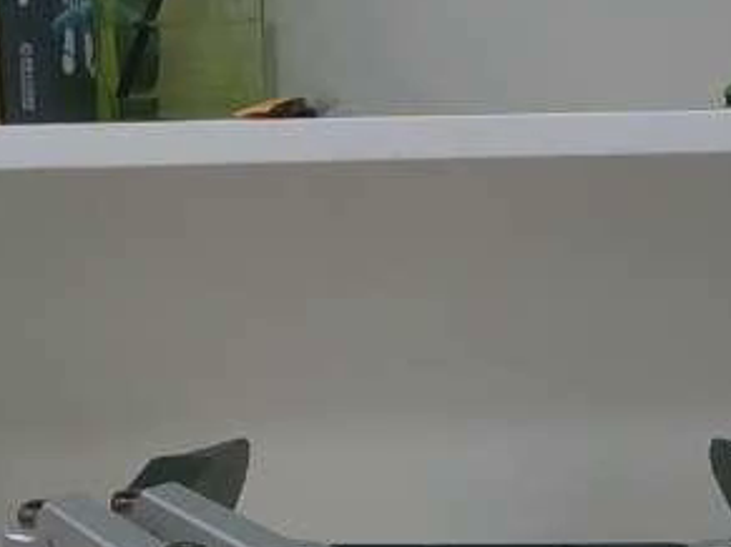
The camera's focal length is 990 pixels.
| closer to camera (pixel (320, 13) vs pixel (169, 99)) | pixel (169, 99) |
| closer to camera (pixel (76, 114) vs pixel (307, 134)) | pixel (307, 134) |
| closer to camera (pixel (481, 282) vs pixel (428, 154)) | pixel (428, 154) |
